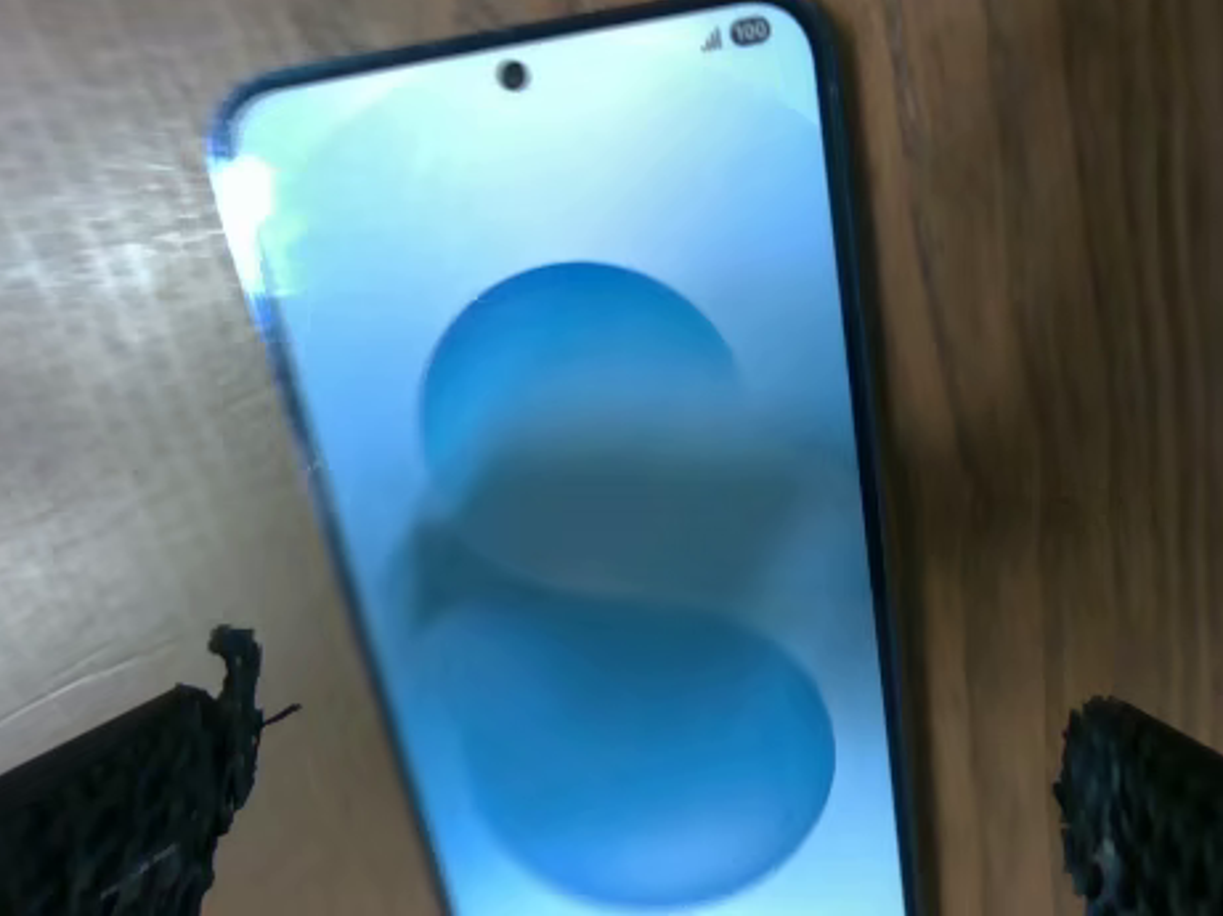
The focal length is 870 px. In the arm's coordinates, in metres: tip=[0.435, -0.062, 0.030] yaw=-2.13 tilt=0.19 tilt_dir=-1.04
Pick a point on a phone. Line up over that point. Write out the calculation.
Phone: at (592, 465)
Spot straight below the gripper: (628, 611)
Offset right in the image ~ -0.006 m
Offset up in the image ~ 0.022 m
Image right, in the arm's axes = (cos(yaw), sin(yaw)) = (cos(-2.13), sin(-2.13)) = (-0.531, -0.848)
Image up, in the arm's axes = (-sin(yaw), cos(yaw)) = (0.848, -0.531)
Move = offset right * image right + offset up * image up = -0.006 * (-0.531, -0.848) + 0.022 * (0.848, -0.531) = (0.022, -0.007) m
Goal = tip + move = (0.435, -0.062) + (0.022, -0.007) = (0.457, -0.069) m
Length of the move = sqrt(0.022**2 + (-0.007)**2) = 0.023 m
Lined up already (within 0.02 m)? 0.023 >= 0.02, so no
